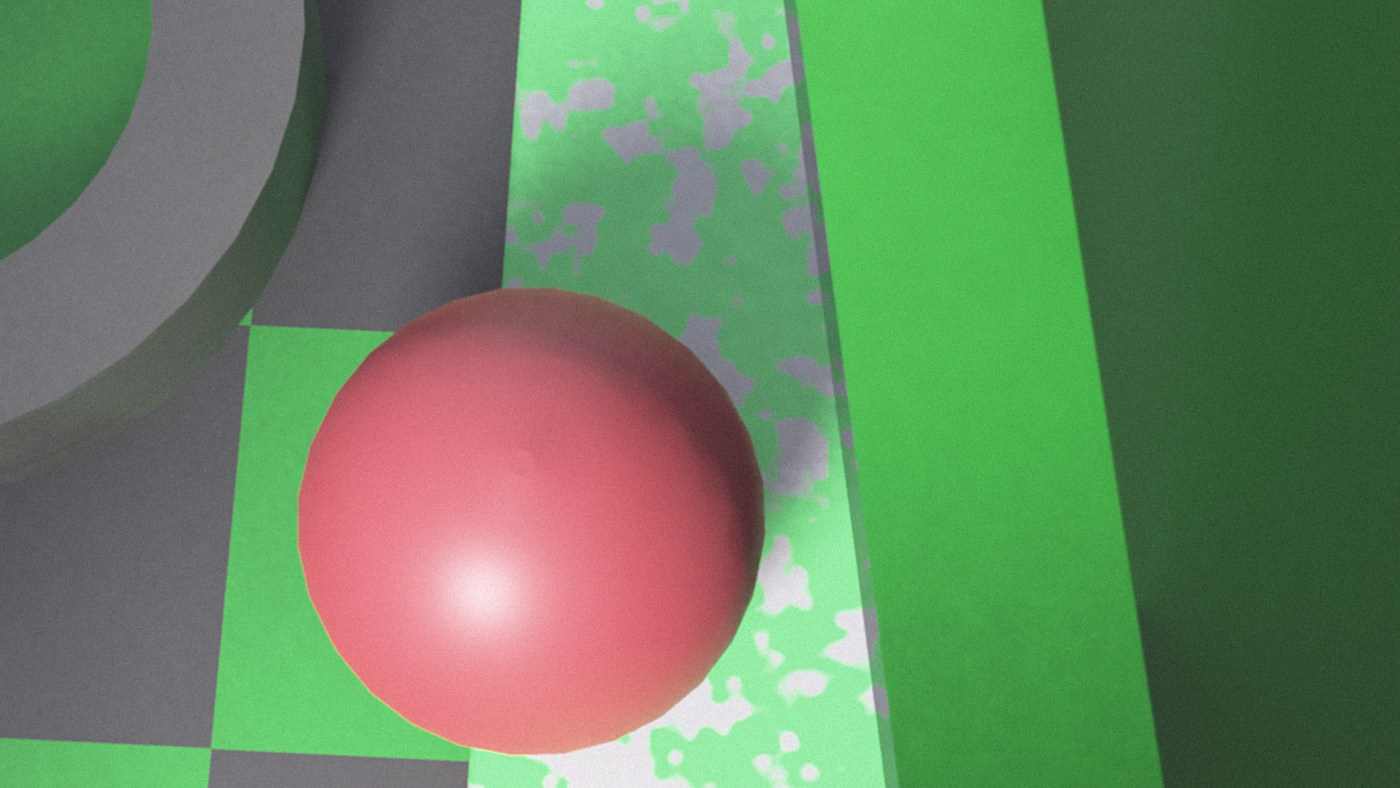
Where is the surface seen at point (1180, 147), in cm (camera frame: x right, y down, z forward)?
(15.9, -8.2, 96.3)

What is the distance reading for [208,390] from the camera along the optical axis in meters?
0.39

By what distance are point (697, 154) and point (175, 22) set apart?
0.238 feet

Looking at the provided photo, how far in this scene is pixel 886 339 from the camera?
3.812 feet

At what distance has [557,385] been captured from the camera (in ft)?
1.09

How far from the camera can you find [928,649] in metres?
1.13

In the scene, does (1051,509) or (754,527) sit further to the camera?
(1051,509)

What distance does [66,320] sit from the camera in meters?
0.36

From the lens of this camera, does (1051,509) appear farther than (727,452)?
Yes

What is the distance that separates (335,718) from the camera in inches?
14.78

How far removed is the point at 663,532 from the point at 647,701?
0.90 inches

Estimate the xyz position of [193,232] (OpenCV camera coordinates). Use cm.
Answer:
(-6.4, -2.0, 36.8)

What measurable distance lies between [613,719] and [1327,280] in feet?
1.62

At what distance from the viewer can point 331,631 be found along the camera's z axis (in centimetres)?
34.4

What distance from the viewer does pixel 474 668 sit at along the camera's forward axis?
0.33m

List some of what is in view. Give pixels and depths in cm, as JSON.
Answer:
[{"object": "ball", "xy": [531, 521], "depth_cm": 32.5}]

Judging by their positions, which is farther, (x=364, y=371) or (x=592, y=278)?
(x=592, y=278)

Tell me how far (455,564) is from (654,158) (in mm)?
90
